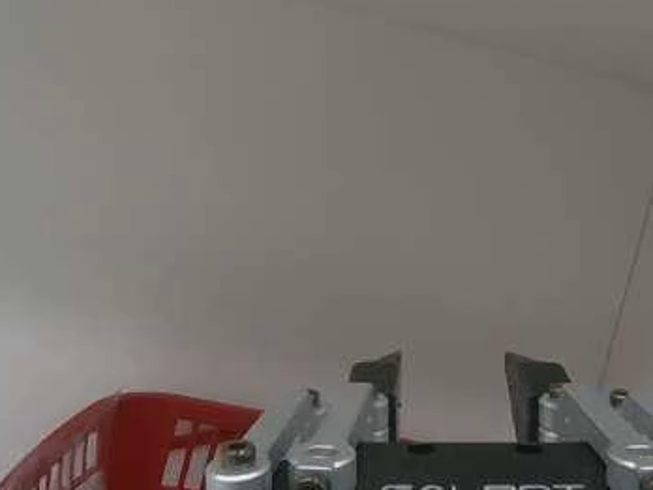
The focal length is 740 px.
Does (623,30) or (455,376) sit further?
(455,376)

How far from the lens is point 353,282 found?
1.275ft

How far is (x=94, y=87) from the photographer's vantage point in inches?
14.87

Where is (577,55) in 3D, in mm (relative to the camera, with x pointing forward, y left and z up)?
(328, -117, 88)

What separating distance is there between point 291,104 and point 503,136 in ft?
0.36

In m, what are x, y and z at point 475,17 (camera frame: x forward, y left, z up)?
(0.305, -0.064, 0.097)

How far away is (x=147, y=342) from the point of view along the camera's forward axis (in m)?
0.40

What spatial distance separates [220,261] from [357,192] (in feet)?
0.26

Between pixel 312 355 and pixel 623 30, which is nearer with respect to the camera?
pixel 623 30

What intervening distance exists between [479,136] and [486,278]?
7.6 cm

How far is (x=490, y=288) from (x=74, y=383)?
22.2 cm

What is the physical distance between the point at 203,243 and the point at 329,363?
91 mm

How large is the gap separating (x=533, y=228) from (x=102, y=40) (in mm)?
239

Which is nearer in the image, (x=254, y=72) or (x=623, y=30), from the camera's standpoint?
(x=623, y=30)

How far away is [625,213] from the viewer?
14.93 inches

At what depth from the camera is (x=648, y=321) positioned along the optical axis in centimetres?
35.1

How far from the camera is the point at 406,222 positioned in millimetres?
383

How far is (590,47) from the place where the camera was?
12.04 inches

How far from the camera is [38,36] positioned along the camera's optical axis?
375 mm

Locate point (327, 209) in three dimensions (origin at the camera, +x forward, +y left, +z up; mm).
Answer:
(383, -1, 19)

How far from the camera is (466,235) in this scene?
0.38 meters
